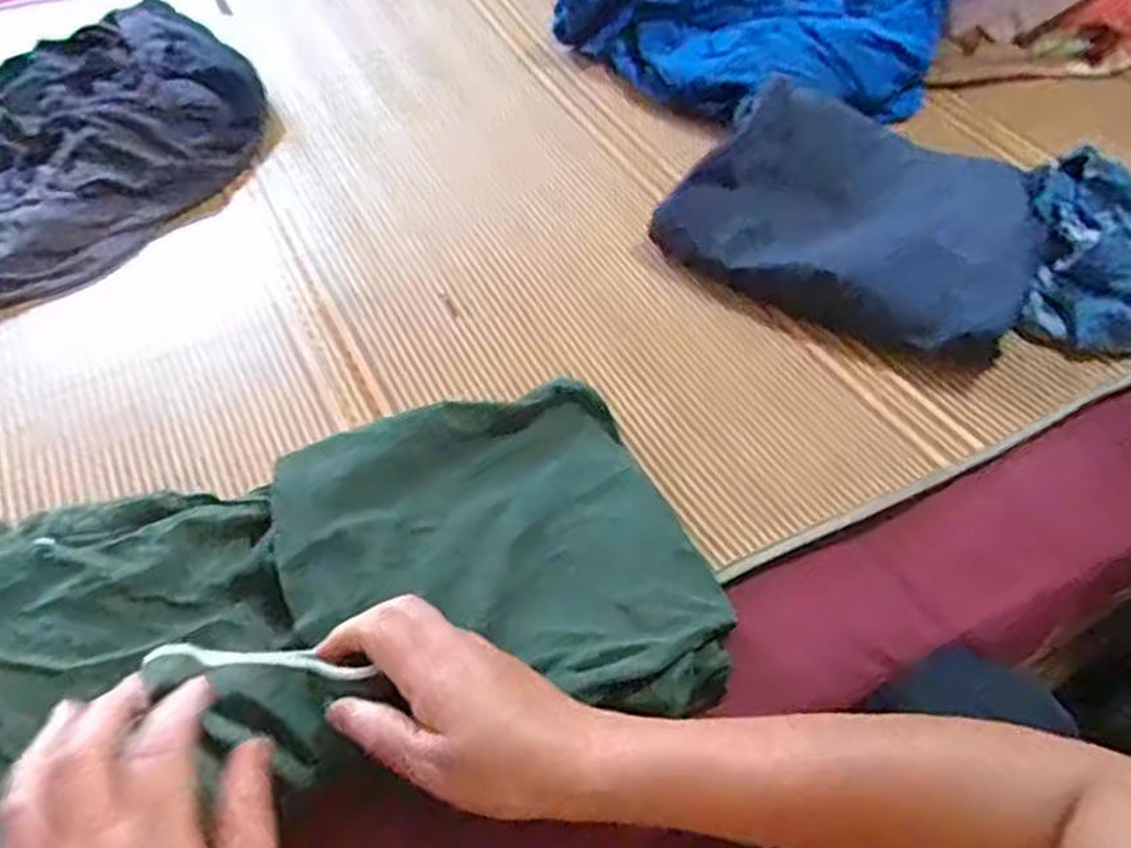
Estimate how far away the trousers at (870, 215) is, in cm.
71.8
